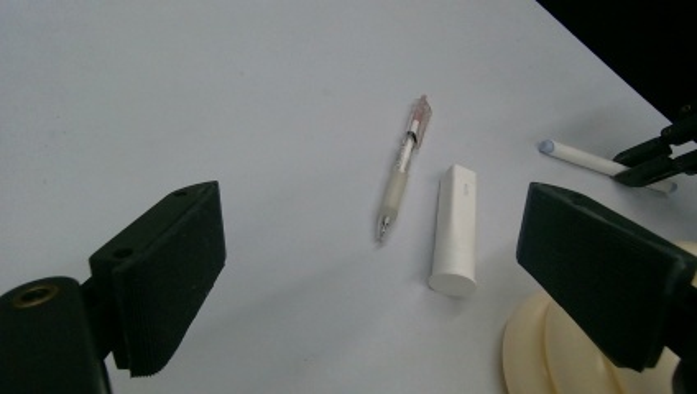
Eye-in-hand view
Q1. Say which is nearer to the lens: the spot at (x=635, y=325) or the spot at (x=219, y=161).
A1. spot at (x=635, y=325)

Q2. What is the depth value of the spot at (x=392, y=133), in millimeters?
A2. 276

Q3. Does the camera see the spot at (x=505, y=283) at a greater distance than the spot at (x=627, y=243)? Yes or no?
A3. yes

Q4. How far away from the viewer does the spot at (x=125, y=102) sit, in millimeters?
A4. 219

